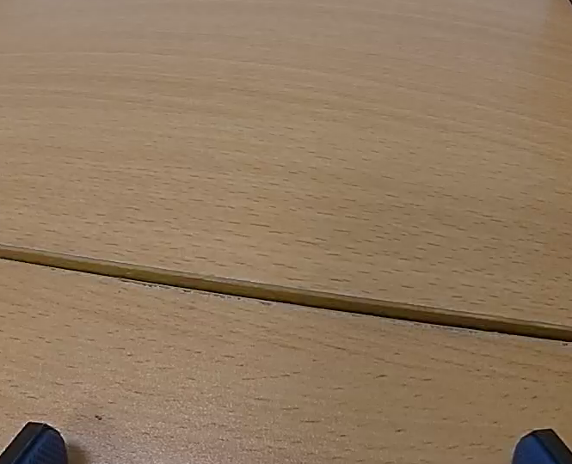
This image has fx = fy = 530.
| depth to the surface at [106, 303] | 5.1 inches |
| the surface at [303, 239] or the surface at [208, 412] farther away | The surface at [303, 239] |
| the surface at [214, 138] z distance from camera | 6.7 inches |
